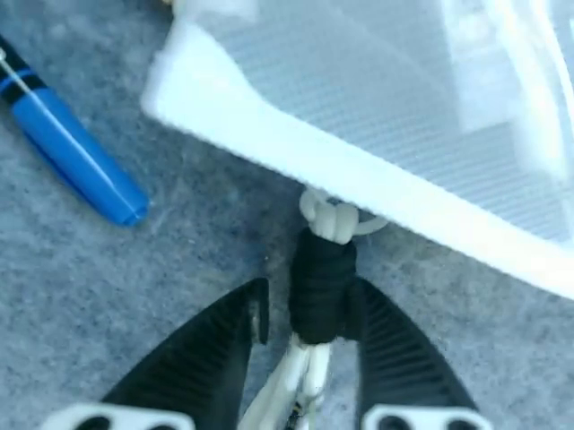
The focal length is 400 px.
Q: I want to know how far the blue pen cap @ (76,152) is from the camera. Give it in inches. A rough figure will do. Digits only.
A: 4
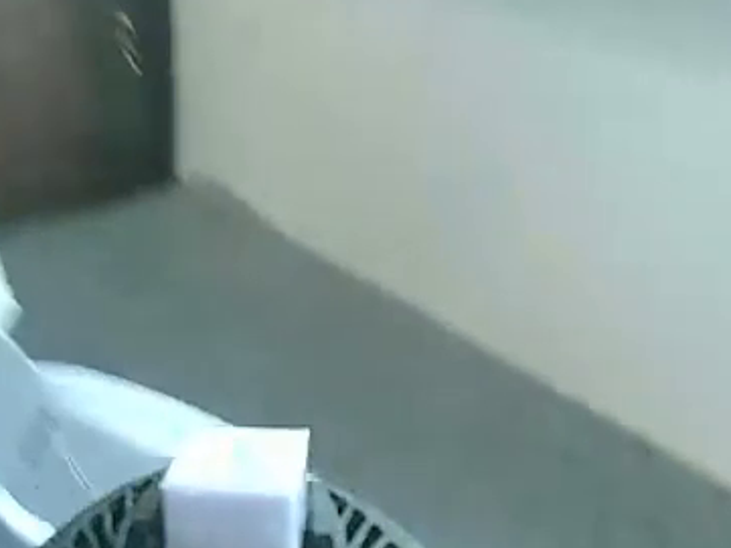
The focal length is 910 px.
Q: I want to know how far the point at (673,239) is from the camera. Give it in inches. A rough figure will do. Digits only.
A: 19
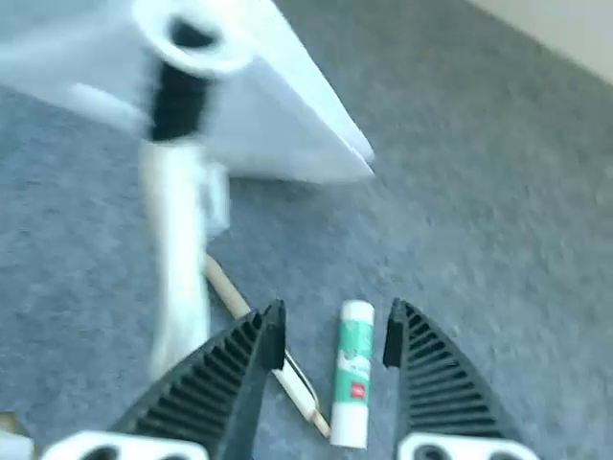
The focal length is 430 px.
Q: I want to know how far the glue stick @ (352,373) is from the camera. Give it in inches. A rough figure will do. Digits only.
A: 9
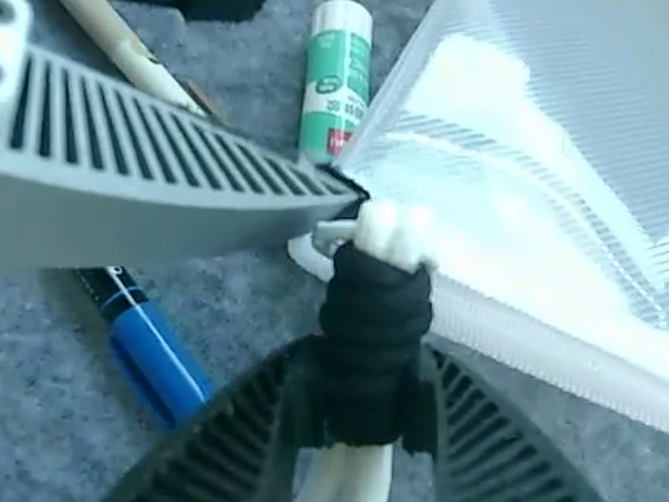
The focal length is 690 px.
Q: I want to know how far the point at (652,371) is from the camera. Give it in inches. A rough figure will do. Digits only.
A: 6
